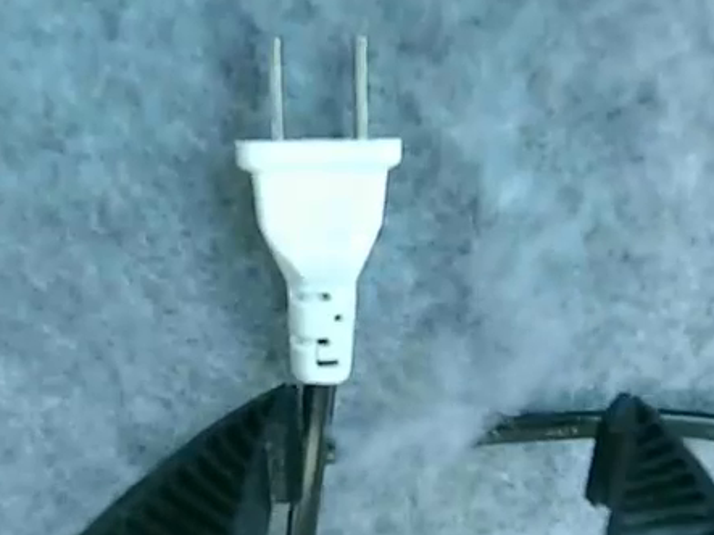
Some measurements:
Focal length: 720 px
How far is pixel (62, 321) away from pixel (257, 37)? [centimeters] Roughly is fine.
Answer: It comes to 6 cm.
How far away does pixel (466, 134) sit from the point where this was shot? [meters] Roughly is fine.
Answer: It's roughly 0.12 m from the lens.
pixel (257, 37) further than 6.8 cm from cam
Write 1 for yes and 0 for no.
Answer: 1
